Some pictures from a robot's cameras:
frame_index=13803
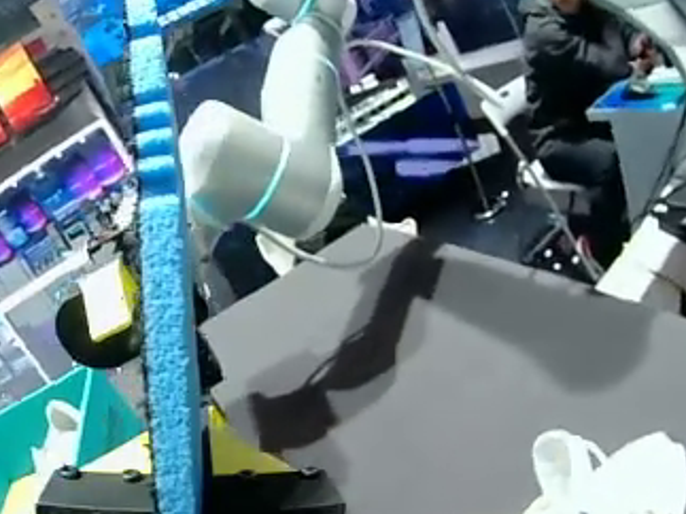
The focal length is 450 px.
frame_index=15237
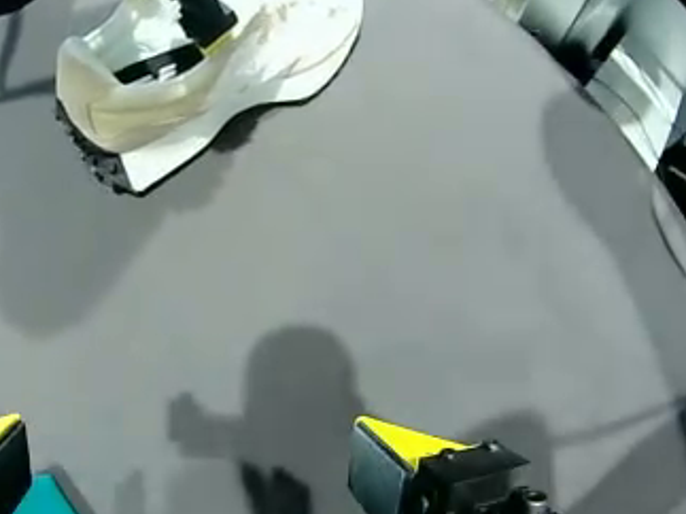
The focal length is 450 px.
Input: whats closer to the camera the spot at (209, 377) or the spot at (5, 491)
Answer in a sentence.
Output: Of the spot at (209, 377) and the spot at (5, 491), the camera is closer to the spot at (5, 491).
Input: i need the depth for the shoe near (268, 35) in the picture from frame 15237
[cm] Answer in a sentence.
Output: From where the picture was taken, the shoe near (268, 35) in the picture from frame 15237 is about 29.7 cm away.
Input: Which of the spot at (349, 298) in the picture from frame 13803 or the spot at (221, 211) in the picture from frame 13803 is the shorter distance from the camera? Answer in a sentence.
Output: Checking the spot at (349, 298) in the picture from frame 13803 against the spot at (221, 211) in the picture from frame 13803, the one with less depth is the spot at (221, 211) in the picture from frame 13803.
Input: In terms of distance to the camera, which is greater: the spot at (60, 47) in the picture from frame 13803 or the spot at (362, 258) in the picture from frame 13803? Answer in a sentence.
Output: Between the spot at (60, 47) in the picture from frame 13803 and the spot at (362, 258) in the picture from frame 13803, the object deeper in the scene is the spot at (60, 47) in the picture from frame 13803.
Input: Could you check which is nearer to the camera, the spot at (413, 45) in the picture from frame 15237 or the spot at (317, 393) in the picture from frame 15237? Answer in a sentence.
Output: Out of the spot at (413, 45) in the picture from frame 15237 and the spot at (317, 393) in the picture from frame 15237, closest to the camera is the spot at (317, 393) in the picture from frame 15237.
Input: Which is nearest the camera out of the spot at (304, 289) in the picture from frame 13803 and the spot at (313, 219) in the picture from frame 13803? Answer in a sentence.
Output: Of the spot at (304, 289) in the picture from frame 13803 and the spot at (313, 219) in the picture from frame 13803, the camera is closer to the spot at (313, 219) in the picture from frame 13803.
